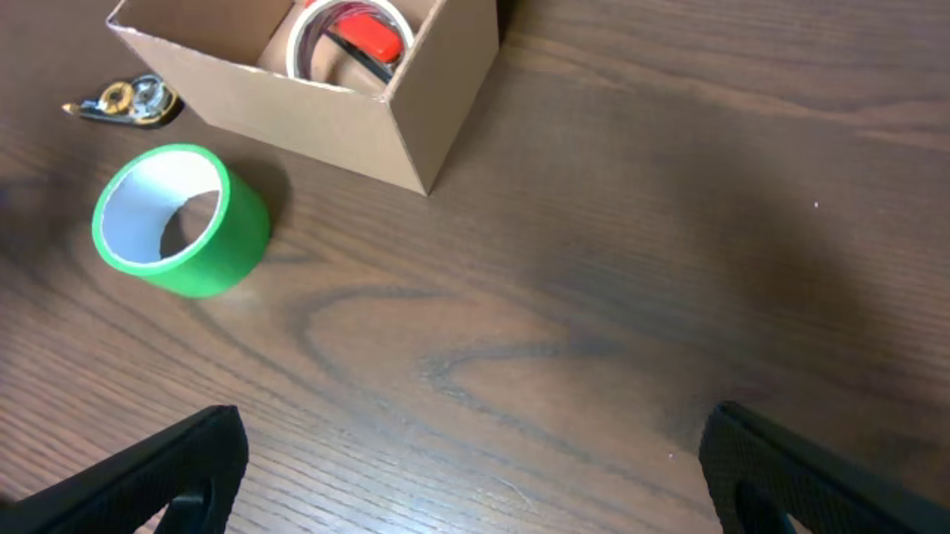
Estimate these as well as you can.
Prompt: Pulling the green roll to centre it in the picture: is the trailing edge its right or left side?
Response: left

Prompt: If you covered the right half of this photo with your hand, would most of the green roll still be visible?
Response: yes

